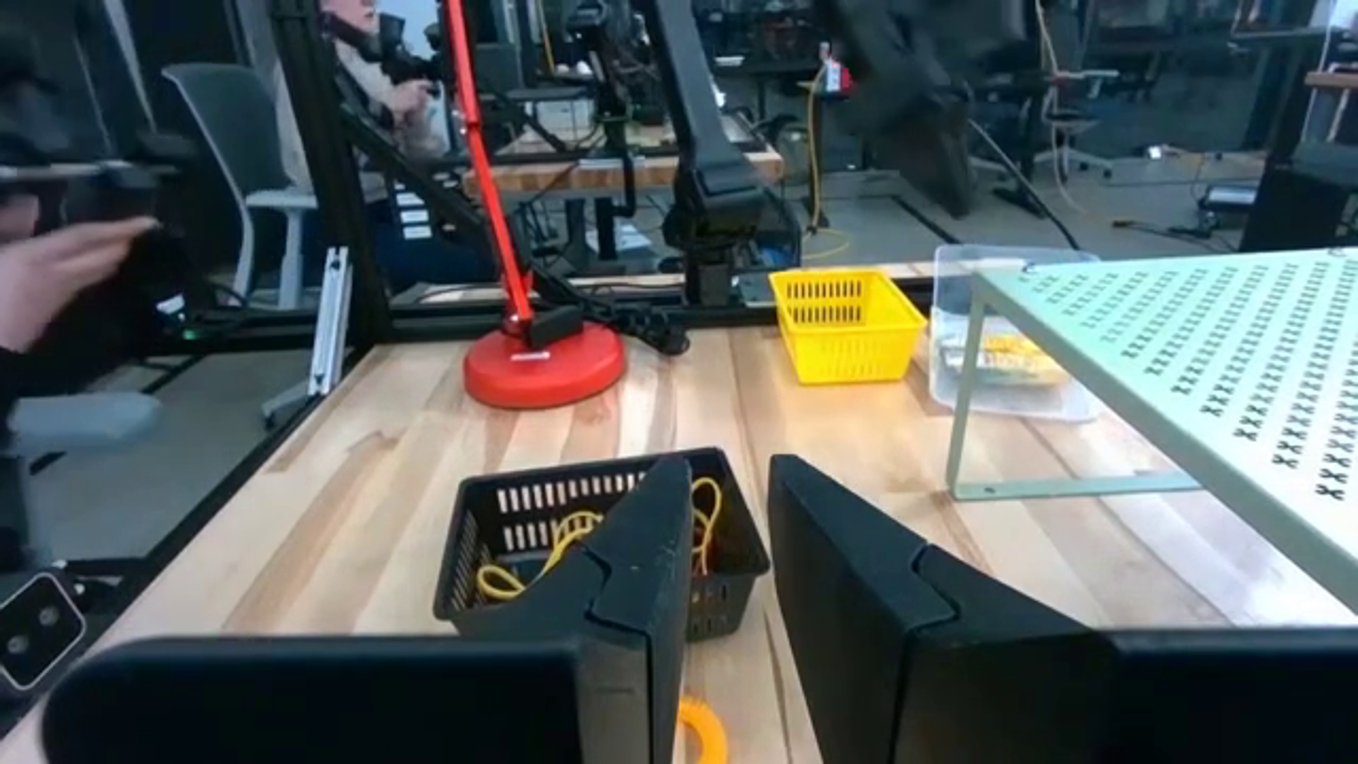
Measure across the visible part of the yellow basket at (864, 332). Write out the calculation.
Physical size ≈ 11.6 cm
Opposite edges: (781, 326), (924, 326)
Size in pixels = 924 - 781 = 143 px
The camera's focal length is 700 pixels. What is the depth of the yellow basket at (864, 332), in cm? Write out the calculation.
Depth = focal length · physical size / size in pixels = 700 · 11.6 / 143 = 56.8 cm
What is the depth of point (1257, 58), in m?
3.649
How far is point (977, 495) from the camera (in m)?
0.451
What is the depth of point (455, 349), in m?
0.710
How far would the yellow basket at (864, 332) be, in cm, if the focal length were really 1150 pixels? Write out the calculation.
Depth = focal length · physical size / size in pixels = 1150 · 11.6 / 143 = 93.3 cm
